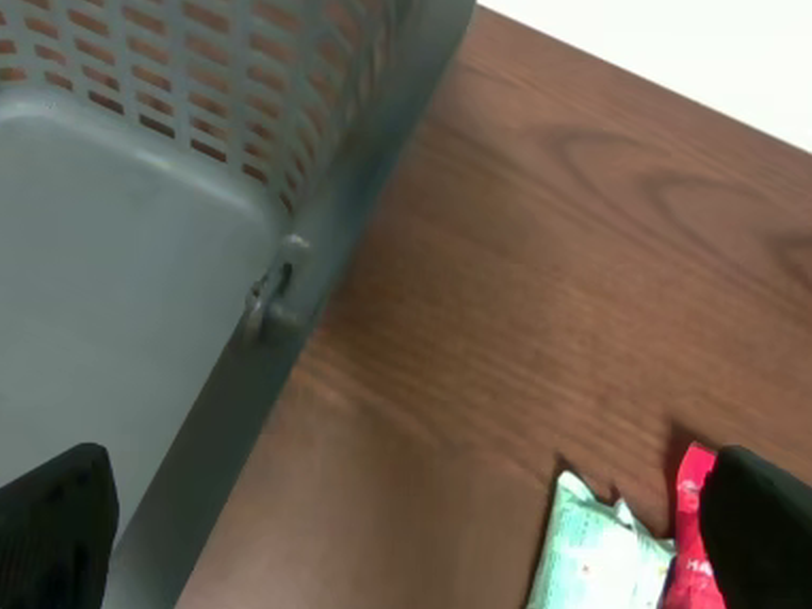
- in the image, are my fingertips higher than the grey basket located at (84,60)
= no
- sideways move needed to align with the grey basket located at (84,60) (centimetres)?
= left 19.2
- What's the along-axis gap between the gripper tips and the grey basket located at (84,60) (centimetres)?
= 35.0
